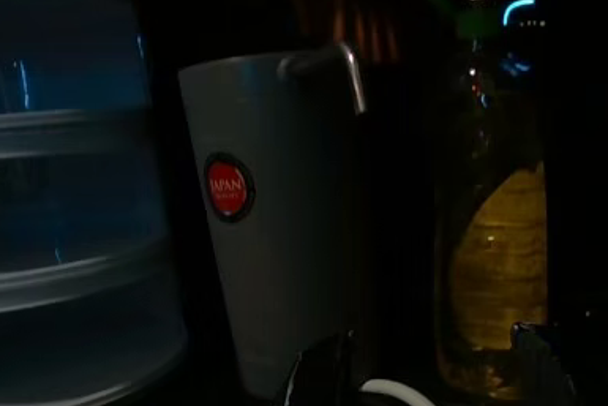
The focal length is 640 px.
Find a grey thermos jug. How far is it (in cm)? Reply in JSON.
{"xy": [269, 117], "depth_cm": 39.6}
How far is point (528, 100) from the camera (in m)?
0.398
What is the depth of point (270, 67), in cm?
38.8
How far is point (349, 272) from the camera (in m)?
0.437
